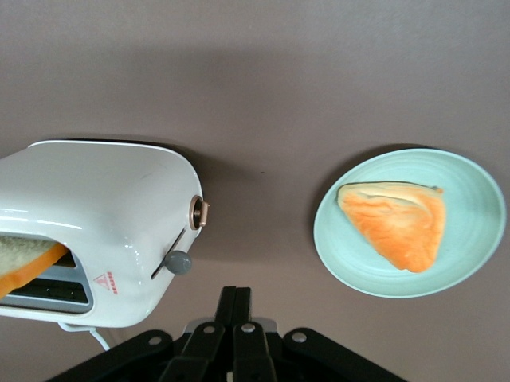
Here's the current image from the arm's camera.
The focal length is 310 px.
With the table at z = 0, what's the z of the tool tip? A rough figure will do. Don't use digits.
twenty-two centimetres
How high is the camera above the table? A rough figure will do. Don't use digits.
thirty-three centimetres
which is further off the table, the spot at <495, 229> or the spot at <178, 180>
the spot at <178, 180>
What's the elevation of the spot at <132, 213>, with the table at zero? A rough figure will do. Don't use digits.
thirteen centimetres
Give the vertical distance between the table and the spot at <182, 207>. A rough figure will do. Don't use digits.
seven centimetres
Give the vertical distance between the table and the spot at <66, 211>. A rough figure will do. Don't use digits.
fifteen centimetres
